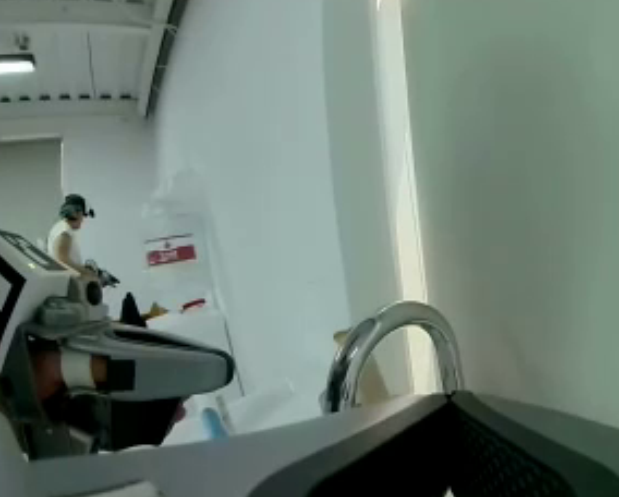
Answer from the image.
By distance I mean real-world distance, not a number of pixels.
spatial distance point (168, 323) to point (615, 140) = 61.9 inches
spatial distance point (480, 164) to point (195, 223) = 49.1 inches
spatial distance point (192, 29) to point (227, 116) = 42.8 inches
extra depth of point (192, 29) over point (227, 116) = 25.5 inches
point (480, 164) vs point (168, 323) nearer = Point (480, 164)
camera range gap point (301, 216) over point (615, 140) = 15.9 inches
